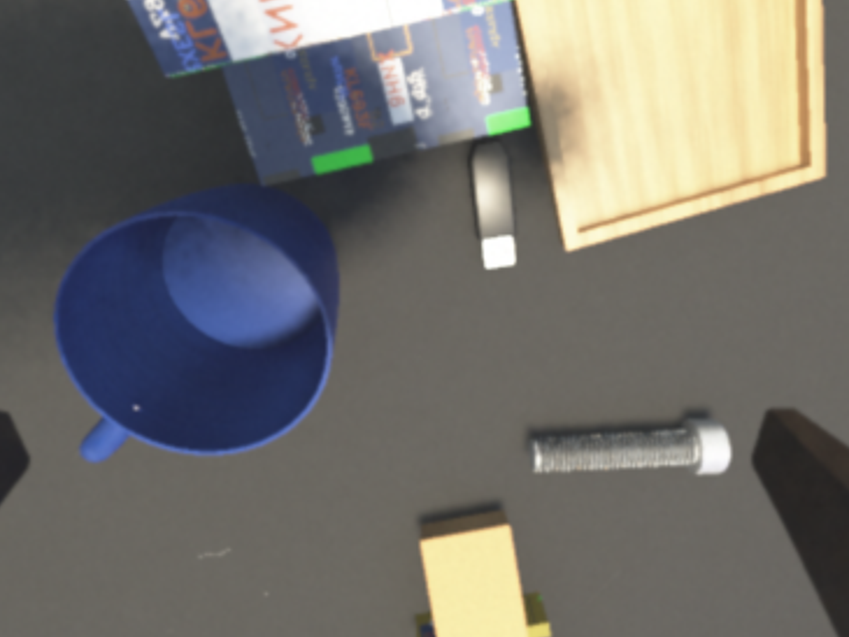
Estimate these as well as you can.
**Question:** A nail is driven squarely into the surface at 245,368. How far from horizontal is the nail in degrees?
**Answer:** roughly 5 degrees

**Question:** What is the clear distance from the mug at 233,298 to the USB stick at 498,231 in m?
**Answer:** roughly 0.06 meters

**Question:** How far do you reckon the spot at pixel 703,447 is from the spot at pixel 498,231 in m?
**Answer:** roughly 0.14 meters

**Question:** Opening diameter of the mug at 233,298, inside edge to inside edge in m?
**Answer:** roughly 0.07 meters

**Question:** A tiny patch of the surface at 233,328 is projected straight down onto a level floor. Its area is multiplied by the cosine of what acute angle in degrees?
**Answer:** roughly 0 degrees

